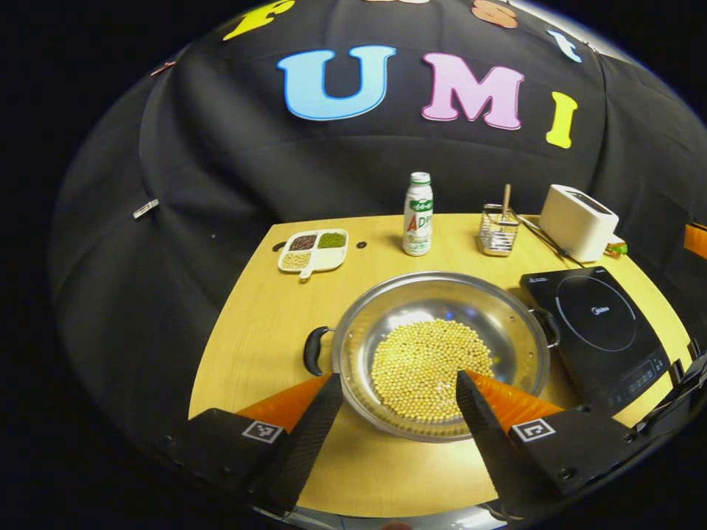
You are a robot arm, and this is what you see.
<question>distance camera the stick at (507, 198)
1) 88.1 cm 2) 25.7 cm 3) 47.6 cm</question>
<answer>3</answer>
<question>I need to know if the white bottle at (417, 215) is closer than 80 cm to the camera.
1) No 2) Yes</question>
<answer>2</answer>
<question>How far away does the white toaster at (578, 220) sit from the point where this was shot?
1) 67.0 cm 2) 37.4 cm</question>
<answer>2</answer>
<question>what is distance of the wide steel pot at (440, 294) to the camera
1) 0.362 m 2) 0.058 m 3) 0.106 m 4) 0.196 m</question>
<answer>1</answer>
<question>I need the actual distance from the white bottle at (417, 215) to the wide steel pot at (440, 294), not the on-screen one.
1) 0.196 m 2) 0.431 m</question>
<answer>1</answer>
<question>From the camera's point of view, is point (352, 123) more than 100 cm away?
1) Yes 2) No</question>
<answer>2</answer>
